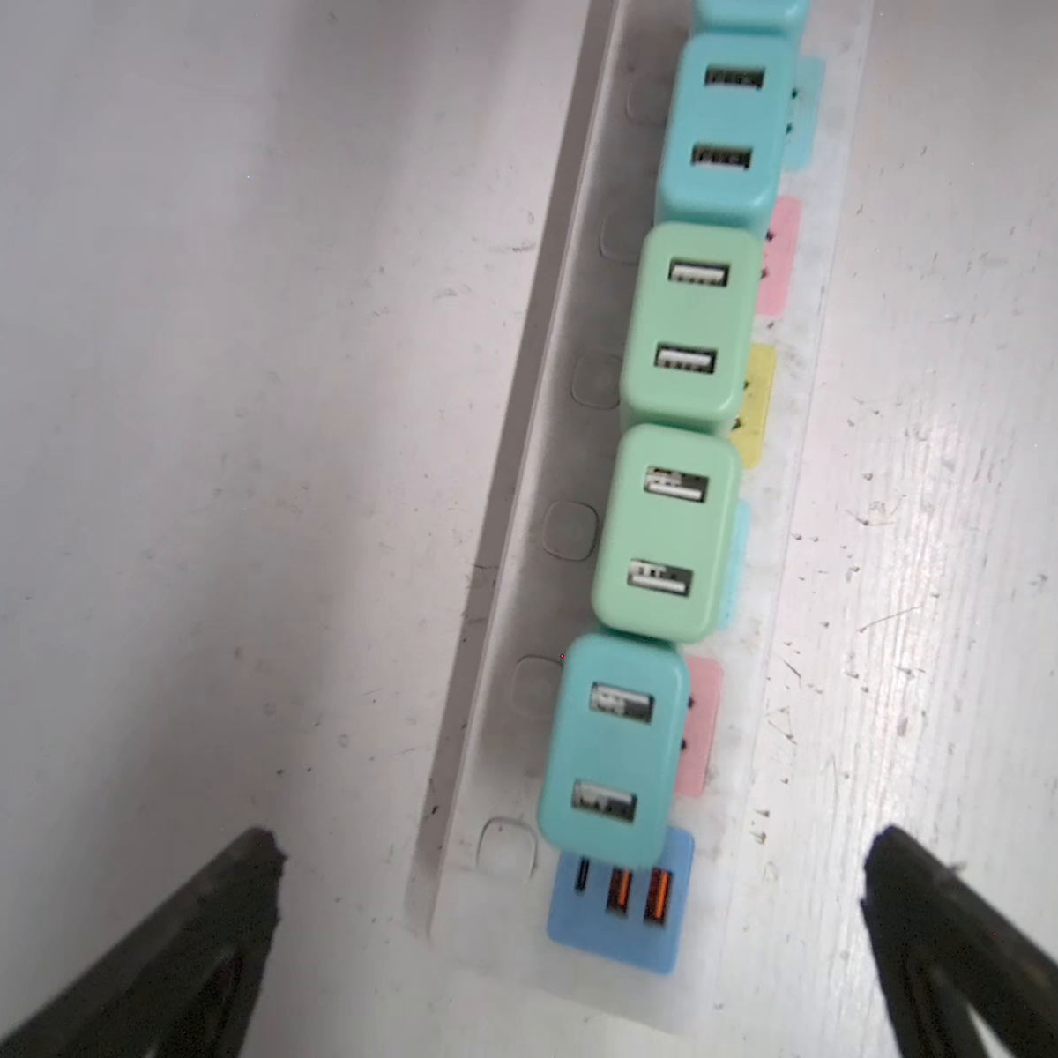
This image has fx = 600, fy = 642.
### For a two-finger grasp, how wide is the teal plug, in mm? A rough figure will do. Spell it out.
Twenty-five millimetres

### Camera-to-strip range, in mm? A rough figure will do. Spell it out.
One hundred seventy millimetres

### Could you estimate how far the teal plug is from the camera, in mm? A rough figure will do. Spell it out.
One hundred seventeen millimetres

